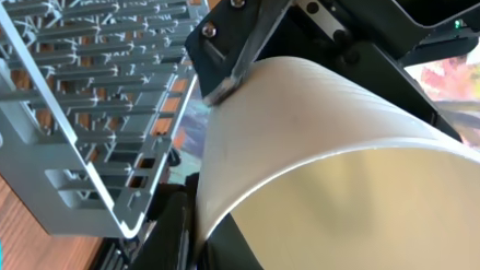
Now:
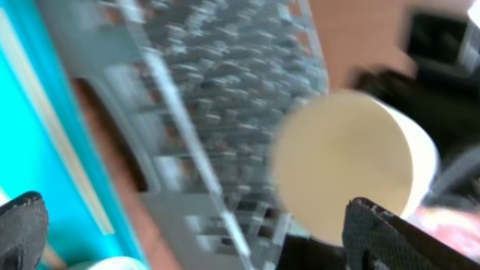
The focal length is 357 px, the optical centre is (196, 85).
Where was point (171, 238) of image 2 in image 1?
[26, 197]
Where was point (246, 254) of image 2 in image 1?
[111, 206]
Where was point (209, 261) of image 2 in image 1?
[73, 218]
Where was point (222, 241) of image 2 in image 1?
[88, 195]
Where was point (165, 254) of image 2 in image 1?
[19, 214]
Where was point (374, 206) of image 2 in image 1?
on the gripper
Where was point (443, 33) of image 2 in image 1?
moved
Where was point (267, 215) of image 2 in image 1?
[142, 166]
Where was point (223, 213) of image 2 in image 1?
[82, 165]
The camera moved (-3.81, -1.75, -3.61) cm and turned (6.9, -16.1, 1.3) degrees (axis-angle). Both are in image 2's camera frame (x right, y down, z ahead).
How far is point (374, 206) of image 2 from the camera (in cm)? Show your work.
Match in image 1: it moves with the camera, so can't triangulate
Depth ≈ 8.5 cm
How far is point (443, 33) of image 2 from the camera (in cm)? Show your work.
Match in image 1: it moved, so can't triangulate
Depth ≈ 23.0 cm
